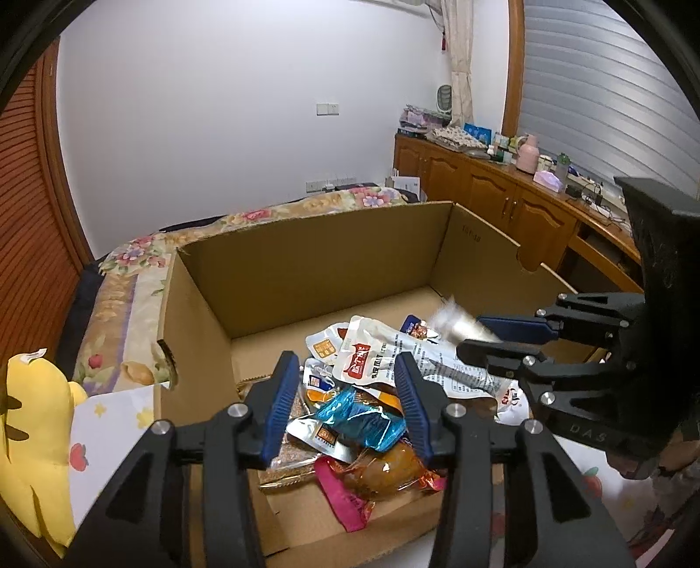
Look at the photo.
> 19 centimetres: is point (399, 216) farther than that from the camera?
yes
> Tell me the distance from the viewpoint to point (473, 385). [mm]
207 millimetres
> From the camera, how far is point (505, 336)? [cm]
15.3 centimetres
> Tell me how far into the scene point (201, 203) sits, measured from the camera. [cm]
160.6 centimetres
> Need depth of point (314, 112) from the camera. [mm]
1547 millimetres
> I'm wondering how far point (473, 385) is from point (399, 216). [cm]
18.2 centimetres
